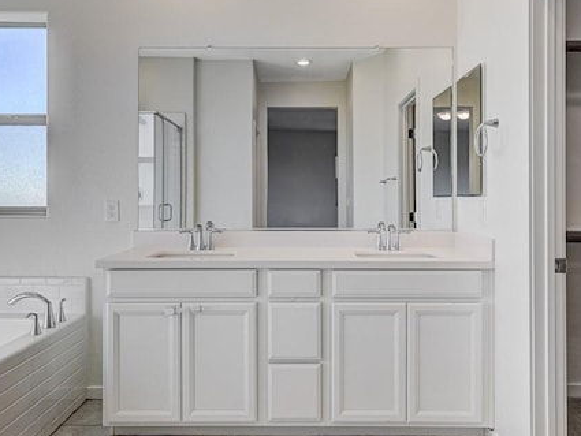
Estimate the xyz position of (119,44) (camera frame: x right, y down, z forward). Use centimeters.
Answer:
(-93, -94, 289)

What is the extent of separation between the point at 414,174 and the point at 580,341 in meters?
1.27

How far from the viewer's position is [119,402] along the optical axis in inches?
93.5

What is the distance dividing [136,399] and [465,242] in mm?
1728

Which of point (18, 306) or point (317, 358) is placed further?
point (18, 306)

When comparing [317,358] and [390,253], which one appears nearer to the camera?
[317,358]

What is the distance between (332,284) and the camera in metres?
2.35

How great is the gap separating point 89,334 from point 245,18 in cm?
191

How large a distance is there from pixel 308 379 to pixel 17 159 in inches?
79.9

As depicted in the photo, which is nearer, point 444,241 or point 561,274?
point 561,274

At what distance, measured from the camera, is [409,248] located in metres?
2.91

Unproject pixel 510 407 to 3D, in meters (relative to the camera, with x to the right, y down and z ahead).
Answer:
(0.88, 0.76, 2.16)

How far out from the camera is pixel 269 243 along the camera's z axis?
2936 millimetres

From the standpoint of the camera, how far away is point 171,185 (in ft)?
9.59

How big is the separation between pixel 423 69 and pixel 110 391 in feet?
7.34

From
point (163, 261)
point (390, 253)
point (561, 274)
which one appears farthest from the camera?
point (390, 253)

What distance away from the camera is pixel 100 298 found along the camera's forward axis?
2.95 meters

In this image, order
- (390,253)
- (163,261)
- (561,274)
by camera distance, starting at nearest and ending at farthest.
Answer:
(561,274) → (163,261) → (390,253)

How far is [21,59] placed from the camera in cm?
301

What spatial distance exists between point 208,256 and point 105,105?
1.02 m

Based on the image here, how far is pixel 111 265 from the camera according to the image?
234 centimetres

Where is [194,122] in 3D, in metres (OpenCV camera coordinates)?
(-0.52, -0.52, 2.92)

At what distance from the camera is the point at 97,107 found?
9.51 feet
